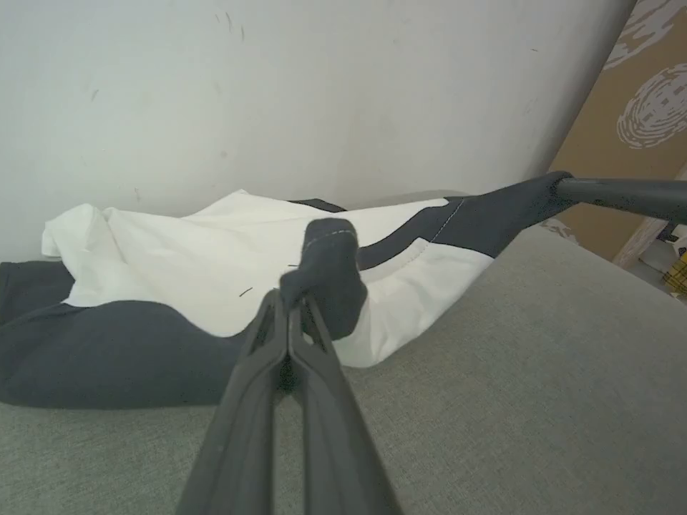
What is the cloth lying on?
a grey surface
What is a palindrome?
A palindrome is a word or phrase that reads the same forwards and backwards.
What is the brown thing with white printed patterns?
cardboard, likely a box
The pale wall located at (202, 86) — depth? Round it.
41 cm.
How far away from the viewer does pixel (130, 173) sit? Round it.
42 cm.
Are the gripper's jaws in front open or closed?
They are closed, pinching a piece of dark fabric.
